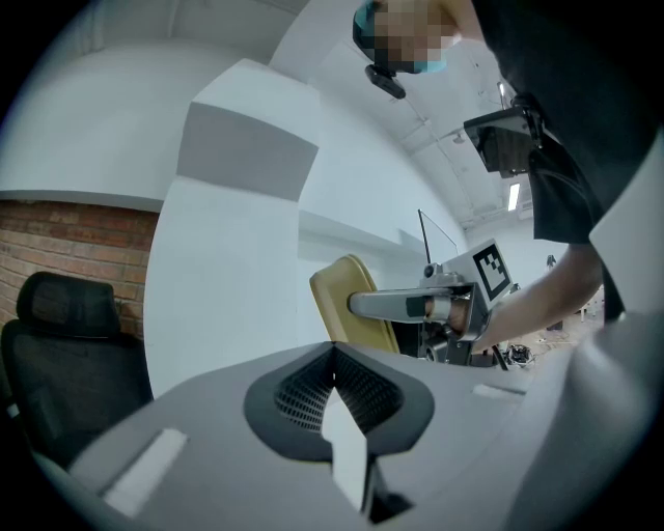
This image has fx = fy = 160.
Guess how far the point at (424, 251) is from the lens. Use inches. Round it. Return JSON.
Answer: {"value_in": 50}
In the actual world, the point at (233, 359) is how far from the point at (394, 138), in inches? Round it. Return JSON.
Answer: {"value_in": 103}
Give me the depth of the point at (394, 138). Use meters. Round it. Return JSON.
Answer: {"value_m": 1.70}
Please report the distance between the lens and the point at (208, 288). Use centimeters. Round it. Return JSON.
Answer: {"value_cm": 33}
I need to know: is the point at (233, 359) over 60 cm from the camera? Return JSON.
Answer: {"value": false}
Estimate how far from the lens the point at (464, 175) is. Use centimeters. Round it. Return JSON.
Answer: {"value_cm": 215}
